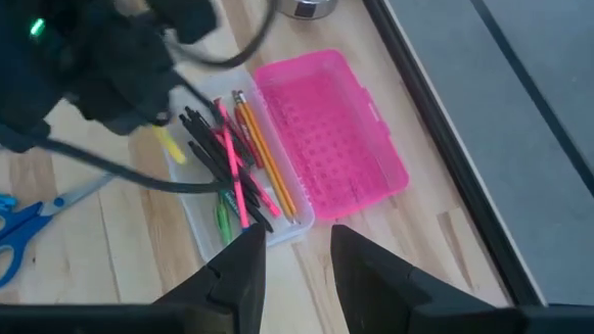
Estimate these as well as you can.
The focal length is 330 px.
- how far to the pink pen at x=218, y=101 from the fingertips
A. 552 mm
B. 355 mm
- B
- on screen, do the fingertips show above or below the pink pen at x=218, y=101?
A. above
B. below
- B
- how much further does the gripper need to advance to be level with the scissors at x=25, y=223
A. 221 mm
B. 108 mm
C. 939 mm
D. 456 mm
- A
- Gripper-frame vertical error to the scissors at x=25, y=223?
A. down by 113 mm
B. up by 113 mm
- A
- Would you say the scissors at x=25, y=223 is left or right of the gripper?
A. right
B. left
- B
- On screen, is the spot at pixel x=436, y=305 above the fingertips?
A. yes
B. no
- B
